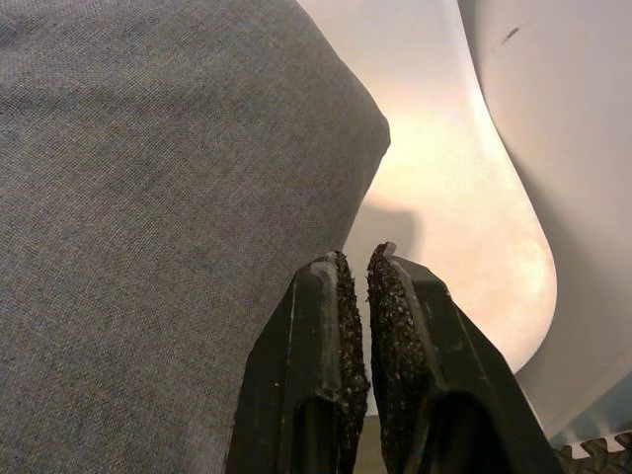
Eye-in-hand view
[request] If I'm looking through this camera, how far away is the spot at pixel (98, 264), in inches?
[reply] ~5.1 inches
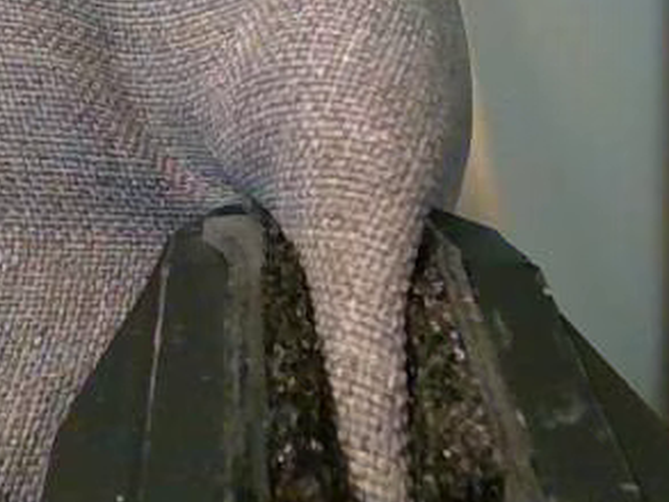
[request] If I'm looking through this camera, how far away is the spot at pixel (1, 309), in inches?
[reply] ~3.7 inches
